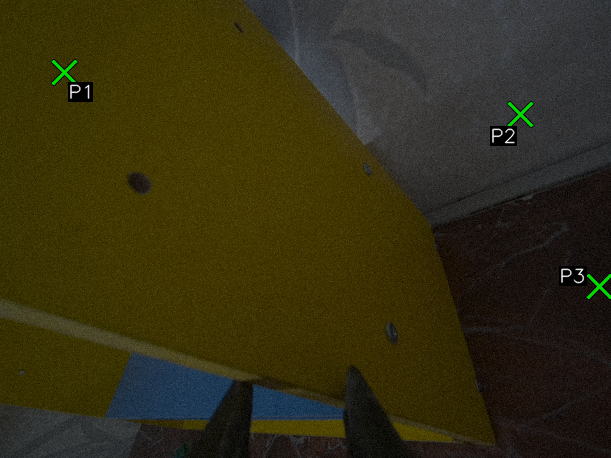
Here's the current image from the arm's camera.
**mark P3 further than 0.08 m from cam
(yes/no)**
yes

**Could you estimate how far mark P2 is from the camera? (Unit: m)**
0.245 m

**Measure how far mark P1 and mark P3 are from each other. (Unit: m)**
0.314 m

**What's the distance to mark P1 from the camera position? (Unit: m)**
0.063 m

